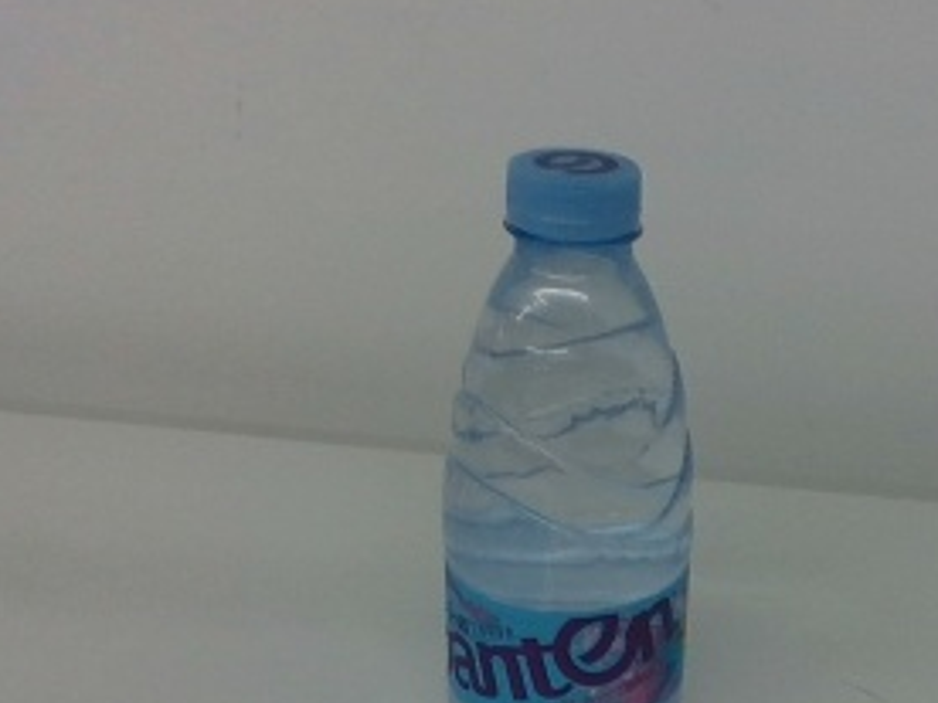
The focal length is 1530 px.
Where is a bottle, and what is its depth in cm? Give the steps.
Position in the image: (565, 480)
Edges: (446, 470), (691, 470)
Size in pixels = 691 - 446 = 245 px
True size ≈ 6.0 cm
Distance = focal length × true size / size in pixels = 1530 × 6.0 / 245 = 37.5 cm
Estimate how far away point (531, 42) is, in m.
0.561
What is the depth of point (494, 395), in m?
0.356
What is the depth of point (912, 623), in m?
0.507
